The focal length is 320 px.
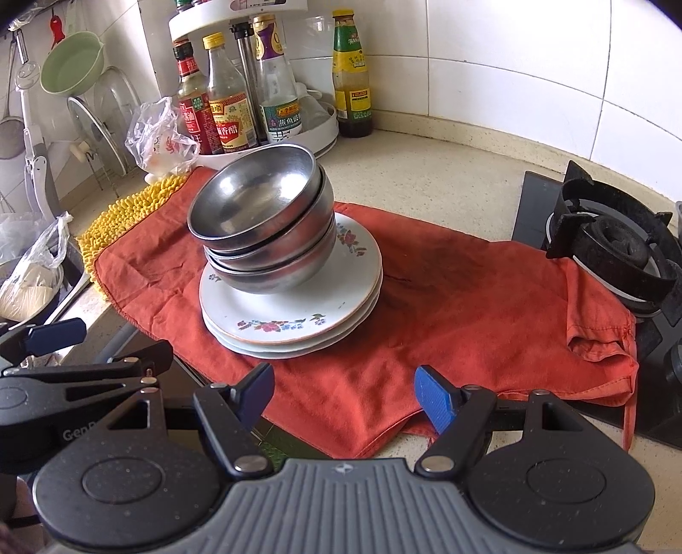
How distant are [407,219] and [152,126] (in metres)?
0.406

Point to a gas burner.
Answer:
(614, 247)

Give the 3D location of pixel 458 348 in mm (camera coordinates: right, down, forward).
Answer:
(95, 44, 250)

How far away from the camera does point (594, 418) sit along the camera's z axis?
7.33 inches

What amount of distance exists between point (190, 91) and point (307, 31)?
31.8 centimetres

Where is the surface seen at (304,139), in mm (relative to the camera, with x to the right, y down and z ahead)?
(-65, -256, 476)

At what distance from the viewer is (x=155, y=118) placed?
37.8cm

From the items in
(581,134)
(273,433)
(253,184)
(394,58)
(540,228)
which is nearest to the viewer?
(273,433)

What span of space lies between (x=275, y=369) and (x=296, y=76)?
2.220 feet

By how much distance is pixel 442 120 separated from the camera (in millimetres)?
525

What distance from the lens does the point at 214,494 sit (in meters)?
0.046

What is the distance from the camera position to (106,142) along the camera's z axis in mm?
490

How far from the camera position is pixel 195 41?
36.9cm

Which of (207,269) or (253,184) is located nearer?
(253,184)

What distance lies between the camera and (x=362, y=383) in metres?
0.236

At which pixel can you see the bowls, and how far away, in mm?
[260, 230], 205 mm

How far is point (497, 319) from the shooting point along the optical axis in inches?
10.23

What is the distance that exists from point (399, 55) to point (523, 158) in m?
0.306
